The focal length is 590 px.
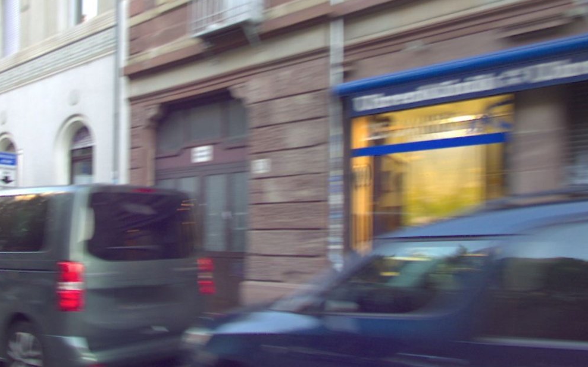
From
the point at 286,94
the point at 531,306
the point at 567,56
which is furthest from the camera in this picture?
the point at 286,94

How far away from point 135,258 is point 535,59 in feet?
14.3

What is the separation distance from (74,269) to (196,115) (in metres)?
6.39

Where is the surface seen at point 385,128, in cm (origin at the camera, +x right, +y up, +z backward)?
(115, 69, -824)

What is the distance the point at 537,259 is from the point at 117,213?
11.0 feet

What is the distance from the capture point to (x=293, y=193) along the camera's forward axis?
26.3 ft

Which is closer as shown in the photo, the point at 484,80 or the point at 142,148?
the point at 484,80

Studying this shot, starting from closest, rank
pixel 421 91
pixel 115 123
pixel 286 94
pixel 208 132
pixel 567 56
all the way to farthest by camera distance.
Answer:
1. pixel 567 56
2. pixel 421 91
3. pixel 286 94
4. pixel 115 123
5. pixel 208 132

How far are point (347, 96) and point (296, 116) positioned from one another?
2.26ft

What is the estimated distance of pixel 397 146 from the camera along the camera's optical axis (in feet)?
24.7

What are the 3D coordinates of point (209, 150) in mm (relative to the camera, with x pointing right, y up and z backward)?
(-1337, 518, -9325)

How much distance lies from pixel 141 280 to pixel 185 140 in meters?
4.97

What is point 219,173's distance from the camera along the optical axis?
9202 millimetres

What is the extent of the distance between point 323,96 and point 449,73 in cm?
154

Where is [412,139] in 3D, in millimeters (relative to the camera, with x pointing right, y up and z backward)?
(1453, 526, -8038)

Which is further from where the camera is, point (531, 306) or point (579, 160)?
point (579, 160)

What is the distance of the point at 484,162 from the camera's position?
7.57 m

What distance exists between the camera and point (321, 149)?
7853mm

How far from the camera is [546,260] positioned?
117 inches

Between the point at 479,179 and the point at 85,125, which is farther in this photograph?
the point at 85,125

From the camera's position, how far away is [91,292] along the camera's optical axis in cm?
457

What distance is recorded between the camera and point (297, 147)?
8.06 metres

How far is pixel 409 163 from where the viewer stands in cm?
805
